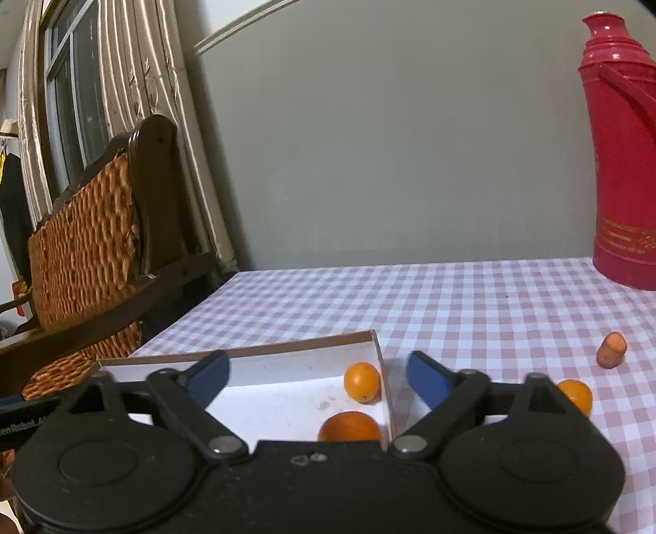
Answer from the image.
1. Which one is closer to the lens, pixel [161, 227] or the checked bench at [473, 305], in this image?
checked bench at [473, 305]
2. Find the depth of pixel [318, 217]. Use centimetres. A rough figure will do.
60
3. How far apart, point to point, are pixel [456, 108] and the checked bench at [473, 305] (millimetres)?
304
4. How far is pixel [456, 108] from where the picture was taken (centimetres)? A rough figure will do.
42
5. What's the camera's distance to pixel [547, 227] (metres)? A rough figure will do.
0.41
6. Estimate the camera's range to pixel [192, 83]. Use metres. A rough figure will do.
0.60
